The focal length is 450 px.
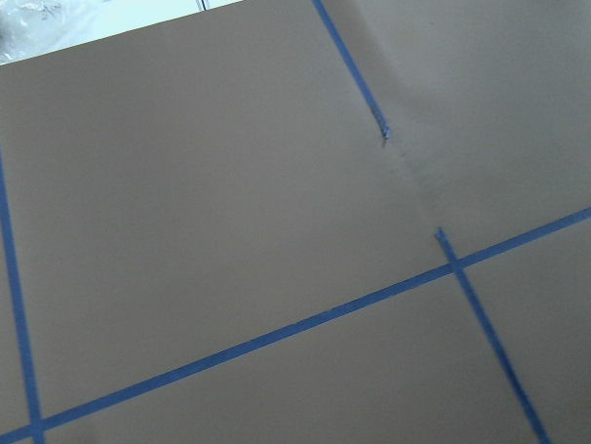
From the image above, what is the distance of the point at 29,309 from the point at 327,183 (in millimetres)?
309

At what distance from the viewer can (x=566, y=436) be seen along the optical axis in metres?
0.39

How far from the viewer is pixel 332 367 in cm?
40.5

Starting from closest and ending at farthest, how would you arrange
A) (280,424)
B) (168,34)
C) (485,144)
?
(280,424) → (485,144) → (168,34)

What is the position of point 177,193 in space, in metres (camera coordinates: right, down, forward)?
(-0.121, -0.029, 0.463)

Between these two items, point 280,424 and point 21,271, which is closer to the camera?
point 280,424

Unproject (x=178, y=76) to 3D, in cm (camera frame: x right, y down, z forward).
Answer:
(-13.3, -16.6, 51.9)

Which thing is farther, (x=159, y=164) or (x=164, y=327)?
(x=159, y=164)

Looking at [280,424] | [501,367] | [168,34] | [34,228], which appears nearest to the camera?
[280,424]

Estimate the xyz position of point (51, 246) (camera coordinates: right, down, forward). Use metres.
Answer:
(-0.237, 0.024, 0.437)

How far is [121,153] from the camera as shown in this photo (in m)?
0.48

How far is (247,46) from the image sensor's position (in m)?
0.54

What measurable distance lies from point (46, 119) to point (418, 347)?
45.2 centimetres

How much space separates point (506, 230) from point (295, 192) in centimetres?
21.8

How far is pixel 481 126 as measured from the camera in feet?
1.67

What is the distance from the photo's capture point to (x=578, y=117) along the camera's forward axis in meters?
0.52

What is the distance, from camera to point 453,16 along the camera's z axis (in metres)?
0.57

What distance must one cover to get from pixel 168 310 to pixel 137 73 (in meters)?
0.28

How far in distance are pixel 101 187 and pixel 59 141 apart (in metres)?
0.08

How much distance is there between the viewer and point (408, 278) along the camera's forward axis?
0.44 m

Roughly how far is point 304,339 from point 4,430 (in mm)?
265

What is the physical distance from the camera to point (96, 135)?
19.13 inches

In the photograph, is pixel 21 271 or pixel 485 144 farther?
pixel 485 144
